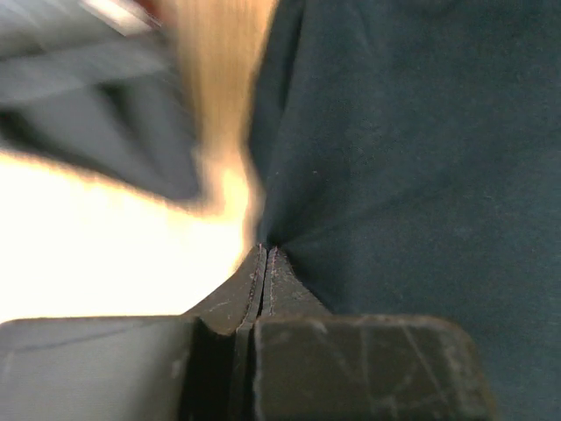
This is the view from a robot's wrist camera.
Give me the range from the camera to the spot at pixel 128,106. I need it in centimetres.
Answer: ~12.6cm.
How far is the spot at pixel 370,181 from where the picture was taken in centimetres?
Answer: ~18.0cm.
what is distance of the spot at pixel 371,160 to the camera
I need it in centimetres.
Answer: ~17.7cm.
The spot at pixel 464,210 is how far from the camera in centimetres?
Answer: ~17.0cm.
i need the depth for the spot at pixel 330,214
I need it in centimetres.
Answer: ~18.2cm.
